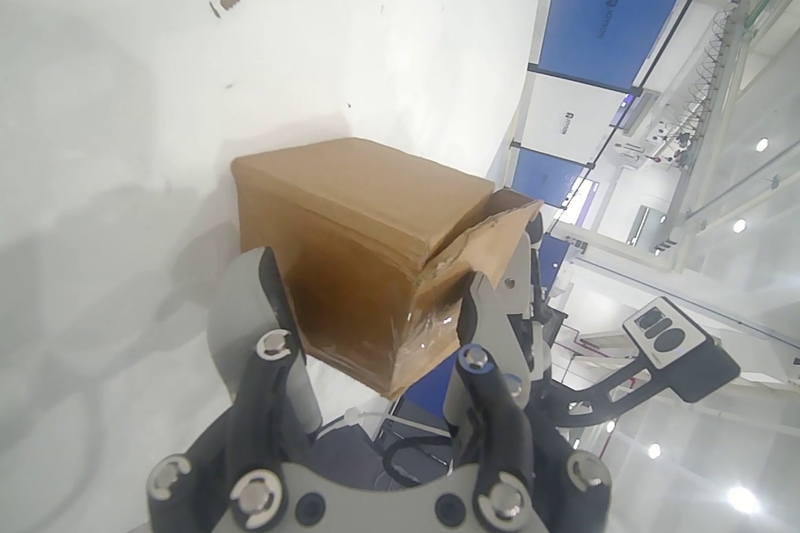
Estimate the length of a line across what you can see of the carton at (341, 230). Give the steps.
Physical span: about 9.6 cm
Opposite edges: (231, 168), (458, 296)
Span in pixels = sqrt((458 - 231)^2 + (296 - 168)^2) = 261 px
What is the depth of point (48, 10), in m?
0.060
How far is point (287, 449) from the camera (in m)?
0.076
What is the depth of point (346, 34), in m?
0.142
